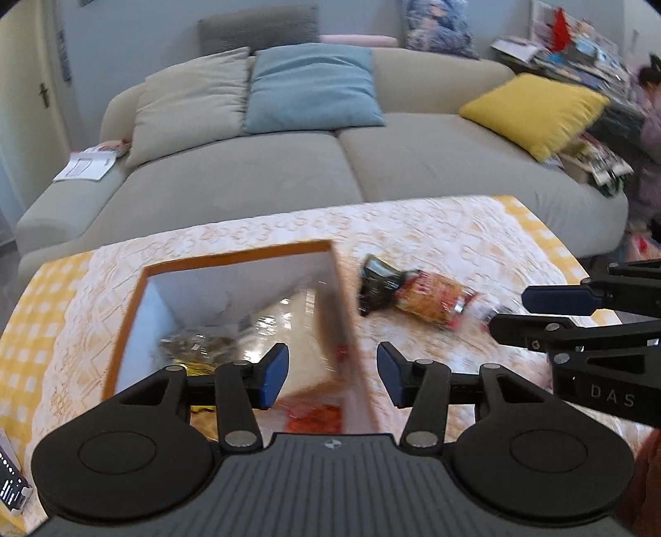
Query: Say how far the spot at pixel (375, 33) is from the spot at pixel (96, 214). (in inches) Round it.
Result: 51 in
Query: I'd like to know the distance between the spot at pixel (325, 147) and the spot at pixel (500, 405). (in inches) Round it.
Result: 32 in
Query: Which is closer to the camera if you compare the spot at pixel (393, 243) and the spot at pixel (96, 214)?
Result: the spot at pixel (393, 243)
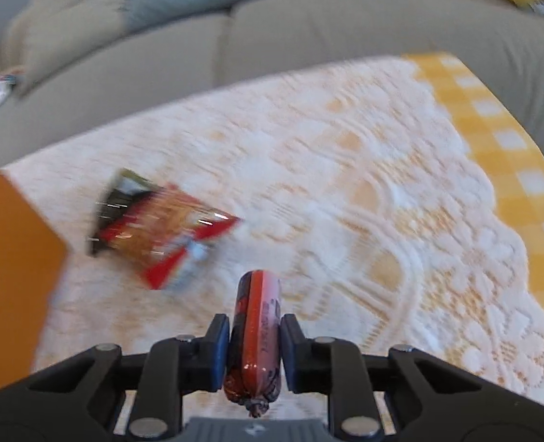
Query: Say how far the spot at pixel (327, 153) is from the spot at pixel (98, 3). (in inches) Round it.
Result: 36 in
Query: I'd like to know the distance between the spot at pixel (221, 412) and the spot at pixel (86, 389). (in inches) Round it.
Result: 6 in
Query: Which is closer to the camera if you compare the spot at pixel (316, 116) and the spot at pixel (48, 278)?
Result: the spot at pixel (48, 278)
